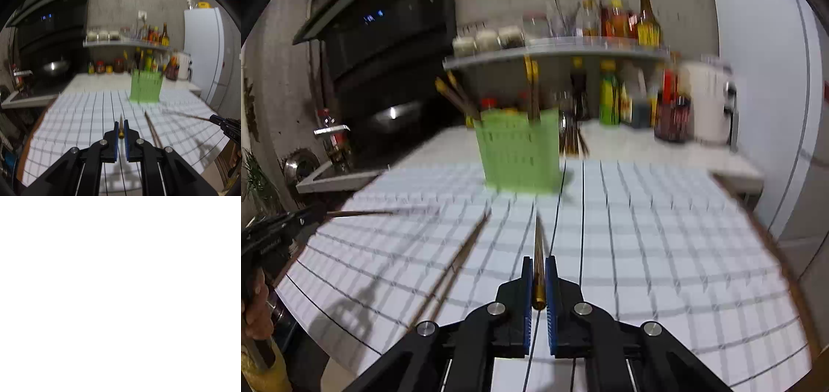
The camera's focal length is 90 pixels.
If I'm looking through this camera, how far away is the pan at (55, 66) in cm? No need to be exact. 67 centimetres
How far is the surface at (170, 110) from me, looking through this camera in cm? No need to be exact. 38 centimetres
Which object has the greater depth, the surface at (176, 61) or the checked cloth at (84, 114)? the surface at (176, 61)
